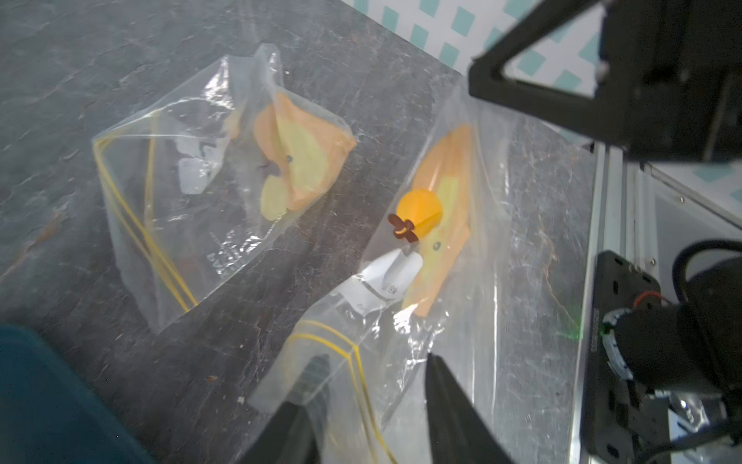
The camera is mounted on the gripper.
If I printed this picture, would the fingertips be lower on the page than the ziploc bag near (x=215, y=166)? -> yes
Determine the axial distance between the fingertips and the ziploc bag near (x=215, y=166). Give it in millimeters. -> 181
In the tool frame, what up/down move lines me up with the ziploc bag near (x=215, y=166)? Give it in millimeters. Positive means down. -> -22
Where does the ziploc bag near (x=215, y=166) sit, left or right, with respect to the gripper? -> left
